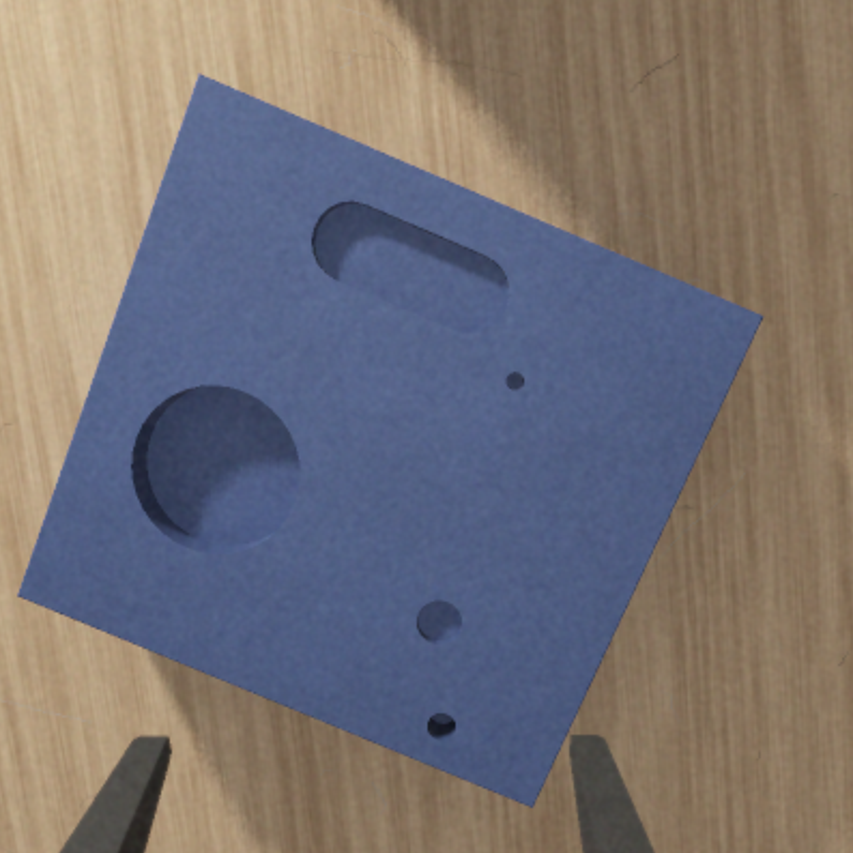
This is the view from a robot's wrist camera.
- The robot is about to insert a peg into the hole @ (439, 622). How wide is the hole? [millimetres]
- About 12 mm
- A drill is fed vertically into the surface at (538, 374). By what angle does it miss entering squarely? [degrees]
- About 0°
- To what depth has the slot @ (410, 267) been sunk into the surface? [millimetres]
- About 5 mm
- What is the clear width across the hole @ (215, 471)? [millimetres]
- About 45 mm
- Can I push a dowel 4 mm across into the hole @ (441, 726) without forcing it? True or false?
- True
